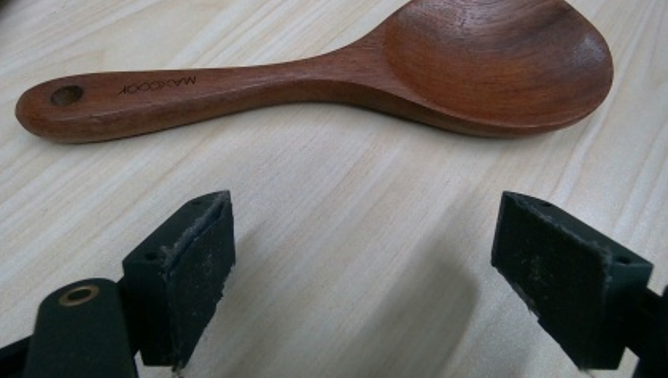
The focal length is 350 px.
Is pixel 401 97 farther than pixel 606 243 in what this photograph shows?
Yes

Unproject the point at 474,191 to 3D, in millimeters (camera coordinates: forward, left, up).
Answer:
(122, -50, -1)

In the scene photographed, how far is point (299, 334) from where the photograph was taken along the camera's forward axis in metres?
0.099

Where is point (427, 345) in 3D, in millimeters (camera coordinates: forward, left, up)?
(100, -27, -46)

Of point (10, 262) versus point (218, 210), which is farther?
point (10, 262)

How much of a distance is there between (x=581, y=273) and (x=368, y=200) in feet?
0.215

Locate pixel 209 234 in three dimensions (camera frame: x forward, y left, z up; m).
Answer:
(0.076, 0.028, -0.010)

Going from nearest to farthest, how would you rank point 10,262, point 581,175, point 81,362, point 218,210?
point 81,362
point 218,210
point 10,262
point 581,175

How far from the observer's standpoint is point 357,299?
0.104m

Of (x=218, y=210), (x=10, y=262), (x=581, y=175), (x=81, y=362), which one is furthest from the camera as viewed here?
(x=581, y=175)

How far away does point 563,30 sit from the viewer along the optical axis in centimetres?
14.2

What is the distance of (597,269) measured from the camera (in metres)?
0.060

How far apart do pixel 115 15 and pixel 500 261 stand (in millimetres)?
175

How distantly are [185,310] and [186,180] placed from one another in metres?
0.060

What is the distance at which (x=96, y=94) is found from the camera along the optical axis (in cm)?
11.3

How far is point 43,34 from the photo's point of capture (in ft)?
0.459

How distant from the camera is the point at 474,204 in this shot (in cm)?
12.0

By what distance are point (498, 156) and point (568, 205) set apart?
29mm

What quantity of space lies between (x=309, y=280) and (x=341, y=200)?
2.8cm

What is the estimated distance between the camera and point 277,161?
4.82 inches

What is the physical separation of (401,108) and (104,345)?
108 mm

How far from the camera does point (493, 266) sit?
10.7cm

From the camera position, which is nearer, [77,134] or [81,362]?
[81,362]
